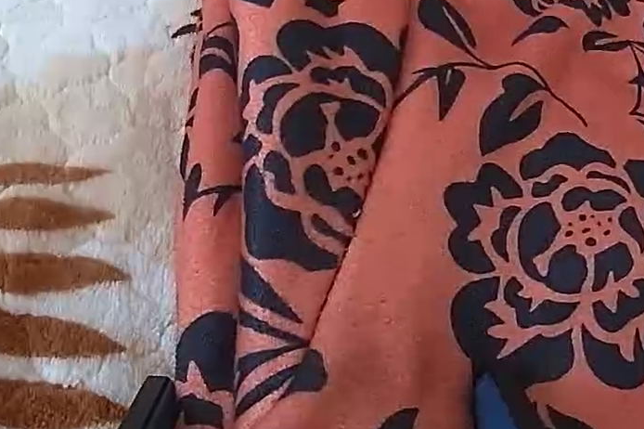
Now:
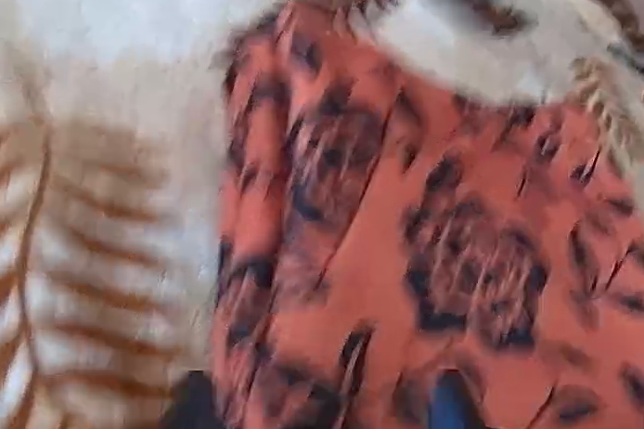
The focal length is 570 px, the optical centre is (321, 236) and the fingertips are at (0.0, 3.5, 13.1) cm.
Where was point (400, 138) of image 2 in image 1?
[429, 67]
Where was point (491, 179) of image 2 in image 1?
[589, 95]
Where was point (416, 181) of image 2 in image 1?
[464, 127]
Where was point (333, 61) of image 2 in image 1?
out of view
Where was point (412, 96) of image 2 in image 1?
out of view
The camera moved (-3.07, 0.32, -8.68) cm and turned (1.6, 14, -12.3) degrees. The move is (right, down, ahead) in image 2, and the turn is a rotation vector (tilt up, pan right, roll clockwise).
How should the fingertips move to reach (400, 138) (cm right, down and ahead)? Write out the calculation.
In image 1: (429, 67)
Lens distortion: small
Corrected for the turn = (429, 67) rotated by (-1.6, -14, 12.3) degrees = (320, 99)
Parallax in x = 320 − 400 = -80 px
Pixels from centre = 320 − 321 = -1 px
Depth = (focal length × move right − pixels from centre × move ahead) / parallax = (570 × (-3.07) − (-1) × (-8.68)) / (-80) = (-1749.9 − 8.68) / (-80) = -1758.58 / (-80) = 22.0 cm
Right of the camera = (x − centre x) × depth / focal length = (400 − 321) × 22.0 / 570 = 3.0 cm
Down from the camera = (y − centre y) × depth / focal length = (138 − 236) × 22.0 / 570 = -3.8 cm
Offset = (right, down, depth) − fingertips = (3.0, -3.8, 22.0) − (0.0, 3.5, 13.1) = (3.0, -7.3, 8.9) cm
Between the fingers? no
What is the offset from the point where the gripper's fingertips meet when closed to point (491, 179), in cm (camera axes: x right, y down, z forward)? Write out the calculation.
In image 1: (589, 95)
Lens distortion: too large to triangulate
Depth by eye ≈ 24.6 cm
Right of the camera ≈ 7.6 cm
Down from the camera ≈ -2.5 cm
Offset = (right, down, depth) − fingertips = (7.6, -2.5, 24.6) − (0.0, 3.5, 13.1) = (7.6, -6.0, 11.5) cm
Between the fingers? no
